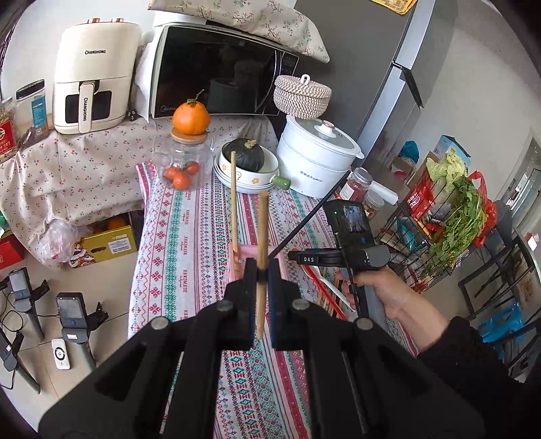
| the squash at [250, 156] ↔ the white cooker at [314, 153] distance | 15.7 centimetres. |
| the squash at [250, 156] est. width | 10.4 centimetres. |
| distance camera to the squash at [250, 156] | 46.8 centimetres. |
